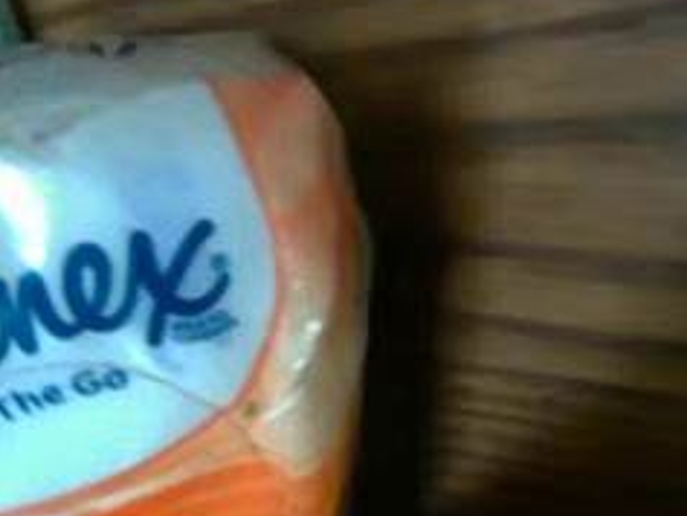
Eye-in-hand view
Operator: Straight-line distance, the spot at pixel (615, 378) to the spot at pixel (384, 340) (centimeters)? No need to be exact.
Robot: Around 2 cm, point to point.
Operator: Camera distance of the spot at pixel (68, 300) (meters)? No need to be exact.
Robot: The depth is 0.06 m.
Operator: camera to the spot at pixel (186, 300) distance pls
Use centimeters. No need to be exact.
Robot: It's 6 cm away.
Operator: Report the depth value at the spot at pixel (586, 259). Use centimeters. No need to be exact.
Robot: Roughly 7 cm from the viewpoint.
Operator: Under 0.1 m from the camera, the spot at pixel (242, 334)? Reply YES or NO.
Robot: YES
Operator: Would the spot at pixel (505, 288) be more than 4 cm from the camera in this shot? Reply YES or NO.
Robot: YES
